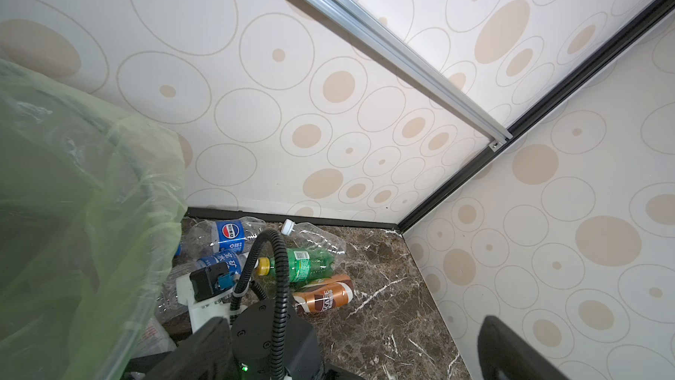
1. How much should the end effector move right or left, up or down, and forward or back to get to the light green bag @ 74,197?
7.8 inches to the left, 0.1 inches up, 3.9 inches forward
